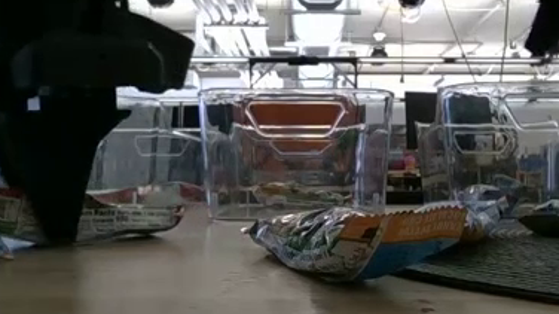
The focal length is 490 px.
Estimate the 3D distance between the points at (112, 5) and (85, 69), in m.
0.091
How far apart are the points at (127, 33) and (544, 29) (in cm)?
37.6
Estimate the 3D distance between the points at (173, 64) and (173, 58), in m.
0.004
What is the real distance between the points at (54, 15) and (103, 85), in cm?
7.8
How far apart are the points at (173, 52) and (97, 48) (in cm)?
9.9
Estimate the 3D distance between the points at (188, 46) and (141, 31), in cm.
8.9
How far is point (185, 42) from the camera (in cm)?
30.0
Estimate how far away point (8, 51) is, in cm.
19.3
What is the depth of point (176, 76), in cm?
29.4
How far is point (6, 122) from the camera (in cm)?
22.0
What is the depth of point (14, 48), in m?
0.185
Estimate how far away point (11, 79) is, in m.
0.190
